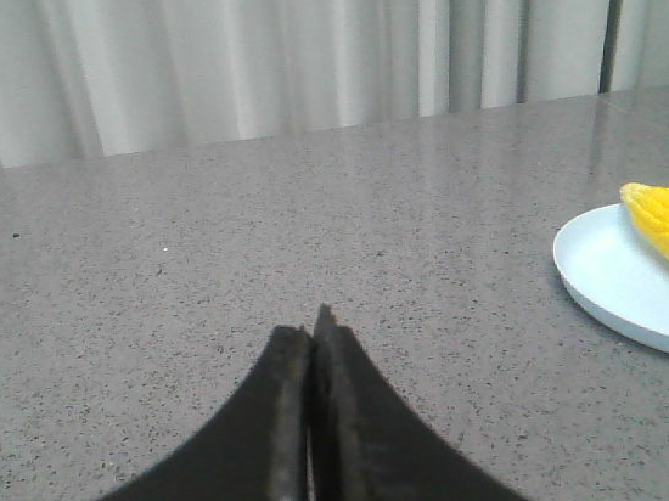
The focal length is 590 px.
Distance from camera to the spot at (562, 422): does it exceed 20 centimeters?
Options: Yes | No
Yes
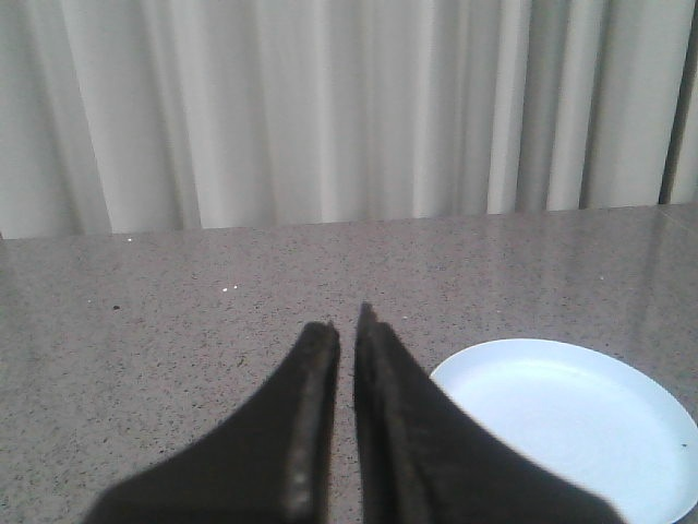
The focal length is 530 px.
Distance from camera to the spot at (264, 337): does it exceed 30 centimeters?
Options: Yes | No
Yes
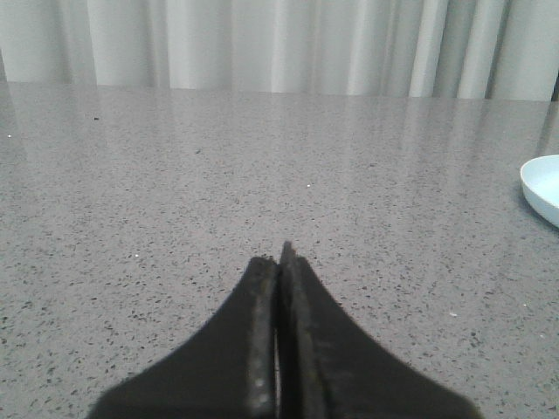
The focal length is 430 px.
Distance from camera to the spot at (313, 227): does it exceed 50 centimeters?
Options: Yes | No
No
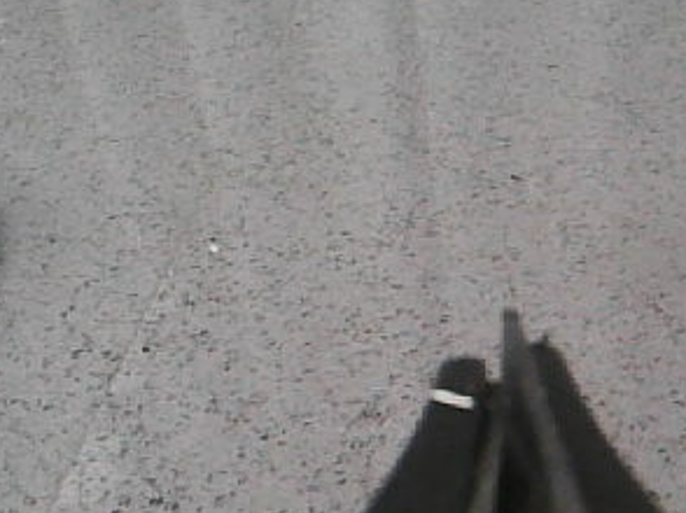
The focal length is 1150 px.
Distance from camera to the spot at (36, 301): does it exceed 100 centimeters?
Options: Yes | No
No
